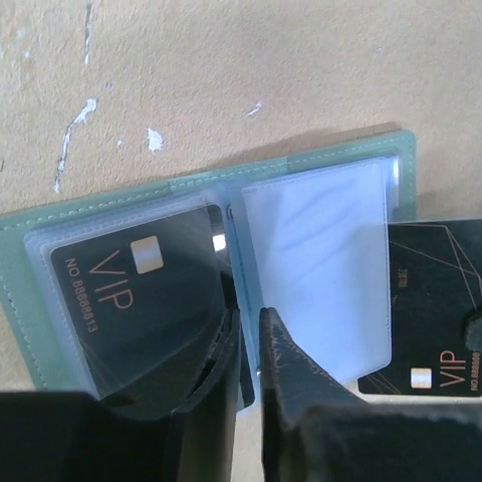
the black card at <441, 250> lateral side ... right
